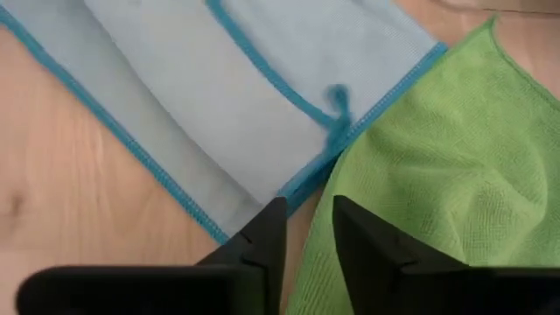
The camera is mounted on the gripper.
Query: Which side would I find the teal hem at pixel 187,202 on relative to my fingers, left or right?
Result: left
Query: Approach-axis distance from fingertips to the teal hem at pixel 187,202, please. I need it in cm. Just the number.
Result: 3.3
